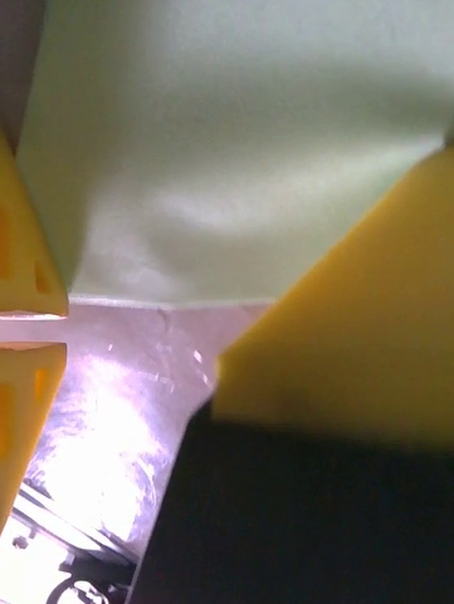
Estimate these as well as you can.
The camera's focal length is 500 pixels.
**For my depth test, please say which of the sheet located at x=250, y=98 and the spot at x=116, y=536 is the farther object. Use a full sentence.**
In this photo, of the sheet located at x=250, y=98 and the spot at x=116, y=536, the more distant one is the spot at x=116, y=536.

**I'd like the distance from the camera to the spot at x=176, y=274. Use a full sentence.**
The spot at x=176, y=274 lies at roughly 8.2 cm from the camera.

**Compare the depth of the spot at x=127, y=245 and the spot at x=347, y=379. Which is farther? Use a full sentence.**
In terms of distance to the camera, between the spot at x=127, y=245 and the spot at x=347, y=379 the larger belongs to the spot at x=127, y=245.

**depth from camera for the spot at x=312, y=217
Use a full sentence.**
The range from the camera to the spot at x=312, y=217 is 6.7 cm.

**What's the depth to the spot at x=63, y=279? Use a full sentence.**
Seen from the camera, the spot at x=63, y=279 lies at a depth of 9.0 cm.

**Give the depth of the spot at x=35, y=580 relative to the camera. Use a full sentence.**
The photo places the spot at x=35, y=580 at a depth of 38.8 cm.

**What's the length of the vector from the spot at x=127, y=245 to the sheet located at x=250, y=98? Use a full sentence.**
From the spot at x=127, y=245 to the sheet located at x=250, y=98 it is 3.3 cm.

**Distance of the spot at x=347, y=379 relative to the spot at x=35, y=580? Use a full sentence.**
The distance separating the spot at x=35, y=580 and the spot at x=347, y=379 is roughly 45.0 cm.

